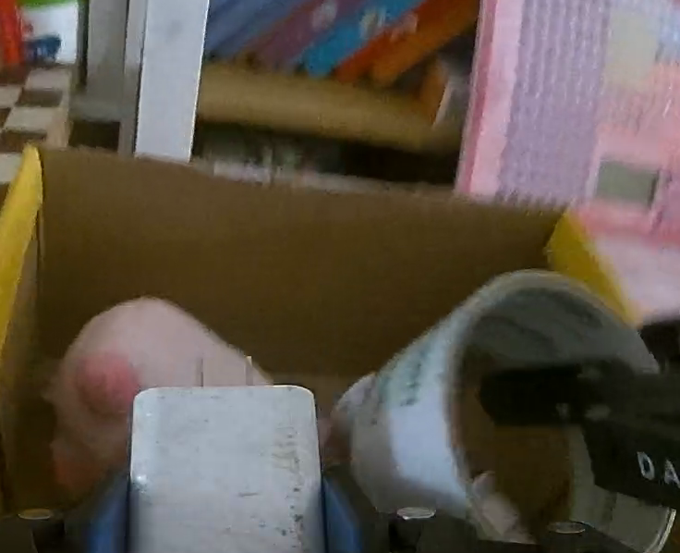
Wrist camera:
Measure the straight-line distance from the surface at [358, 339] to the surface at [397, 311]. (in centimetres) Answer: 2.5 cm
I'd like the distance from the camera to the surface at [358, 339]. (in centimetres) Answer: 33.5 cm
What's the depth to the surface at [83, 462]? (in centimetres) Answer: 24.2 cm
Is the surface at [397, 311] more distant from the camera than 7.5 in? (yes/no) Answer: yes
